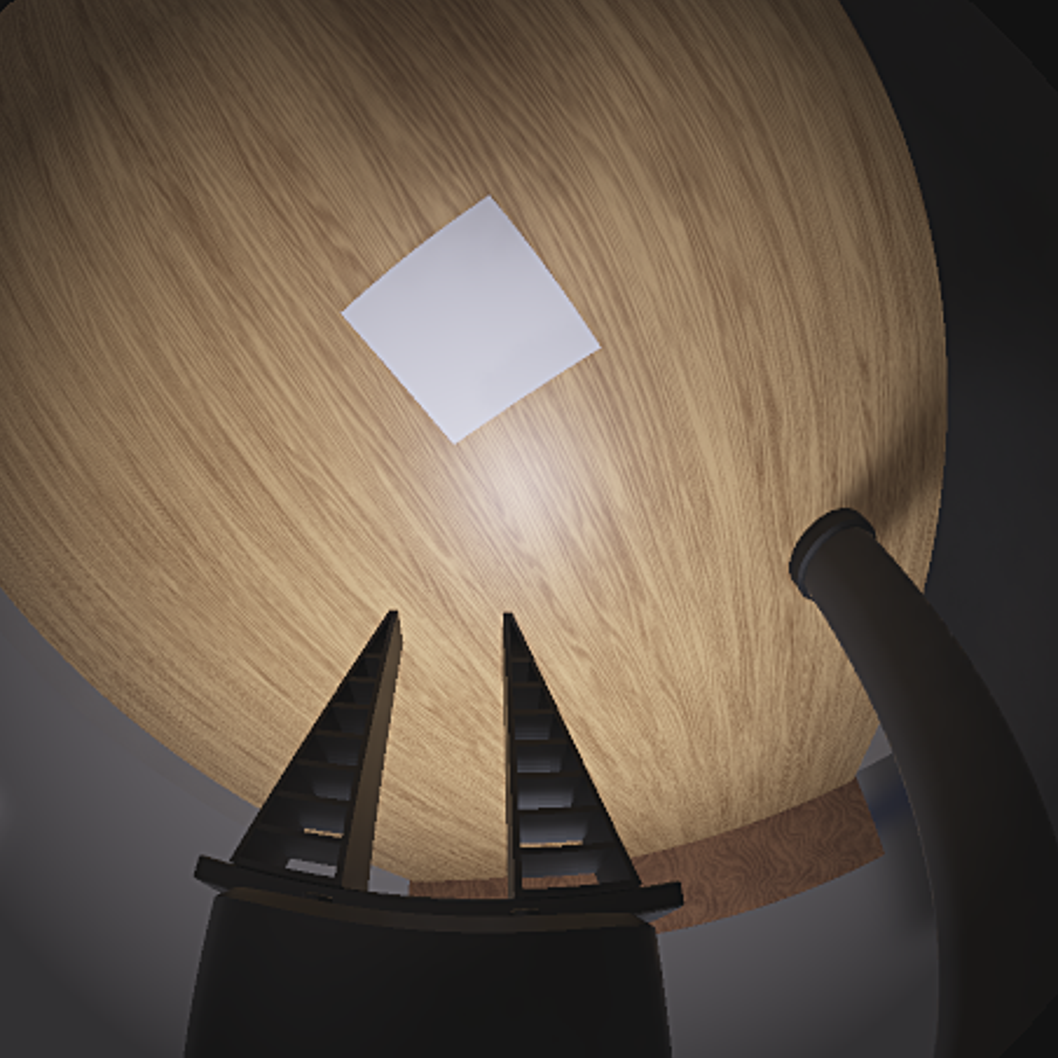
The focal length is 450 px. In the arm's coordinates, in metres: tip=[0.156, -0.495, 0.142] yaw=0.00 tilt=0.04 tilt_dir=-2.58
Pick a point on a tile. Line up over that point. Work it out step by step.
Tile: pixel (471, 321)
Spot straight below the gripper: (478, 430)
Error right in the image ~ -0.004 m
Error up in the image ~ 0.069 m
Image right, in the arm's axes = (cos(yaw), sin(yaw)) = (cos(0.00), sin(0.00)) = (1.000, 0.000)
Image up, in the arm's axes = (-sin(yaw), cos(yaw)) = (0.000, 1.000)
Move = error right * image right + error up * image up = -0.004 * (1.000, 0.000) + 0.069 * (0.000, 1.000) = (-0.004, 0.069) m
Target = tip + move = (0.156, -0.495) + (-0.004, 0.069) = (0.152, -0.426) m
Length of the move = sqrt((-0.004)**2 + 0.069**2) = 0.069 m
Lined up before moving (within 0.02 m)? 0.069 >= 0.02, so no
